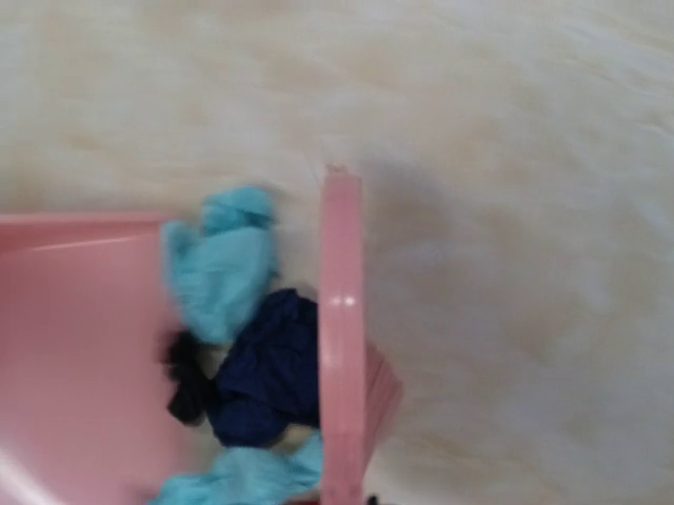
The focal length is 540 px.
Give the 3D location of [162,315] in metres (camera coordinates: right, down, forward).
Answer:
(-0.071, 0.026, 0.218)

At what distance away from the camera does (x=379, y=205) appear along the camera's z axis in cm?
24.3

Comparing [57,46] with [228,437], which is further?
[57,46]

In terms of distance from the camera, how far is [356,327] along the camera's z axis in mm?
110

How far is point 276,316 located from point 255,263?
0.074 feet

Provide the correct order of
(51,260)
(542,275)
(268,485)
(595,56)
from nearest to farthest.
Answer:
(268,485) → (51,260) → (542,275) → (595,56)

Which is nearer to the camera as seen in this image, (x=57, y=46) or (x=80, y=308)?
(x=80, y=308)

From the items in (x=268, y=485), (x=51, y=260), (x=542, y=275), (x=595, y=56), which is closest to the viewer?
(x=268, y=485)

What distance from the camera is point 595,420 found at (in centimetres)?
23.0

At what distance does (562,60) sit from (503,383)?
0.175 meters

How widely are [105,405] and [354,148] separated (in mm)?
158

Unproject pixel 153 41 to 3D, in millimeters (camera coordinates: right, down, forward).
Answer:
(-89, -105, 250)

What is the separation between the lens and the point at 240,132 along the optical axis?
24.4 cm

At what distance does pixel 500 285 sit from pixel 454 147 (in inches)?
2.73

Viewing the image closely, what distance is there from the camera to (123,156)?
23.7 cm

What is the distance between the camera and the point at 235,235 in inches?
8.43

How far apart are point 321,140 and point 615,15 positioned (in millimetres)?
198

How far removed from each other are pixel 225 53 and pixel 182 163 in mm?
61

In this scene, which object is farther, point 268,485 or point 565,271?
point 565,271

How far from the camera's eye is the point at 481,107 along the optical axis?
0.849 ft

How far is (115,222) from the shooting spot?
8.86 inches

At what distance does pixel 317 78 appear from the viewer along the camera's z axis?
254 millimetres

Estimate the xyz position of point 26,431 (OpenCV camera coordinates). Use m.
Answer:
(-0.128, 0.075, 0.201)
